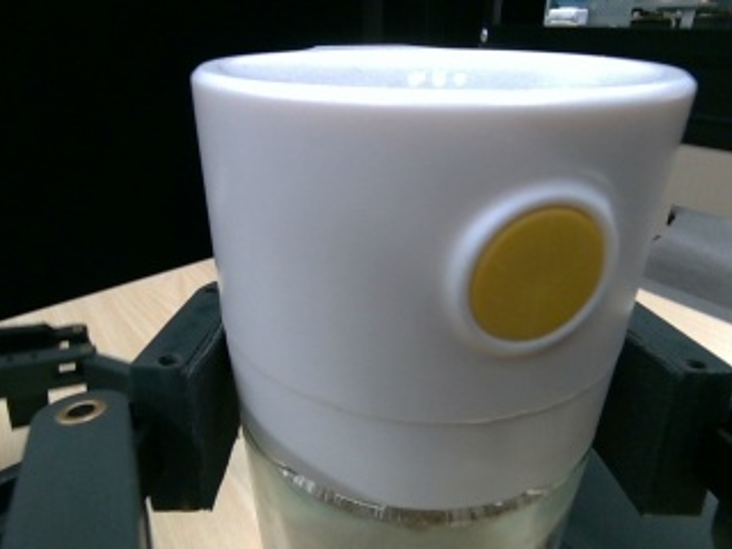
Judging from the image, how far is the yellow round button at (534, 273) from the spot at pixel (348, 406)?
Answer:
2.7 cm
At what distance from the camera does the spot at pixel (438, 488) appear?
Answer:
6.5 cm
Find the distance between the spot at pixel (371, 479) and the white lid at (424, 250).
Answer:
3.3 cm
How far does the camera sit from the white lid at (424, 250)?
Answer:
5.0 cm
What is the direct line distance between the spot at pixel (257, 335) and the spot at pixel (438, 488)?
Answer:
3.1 cm
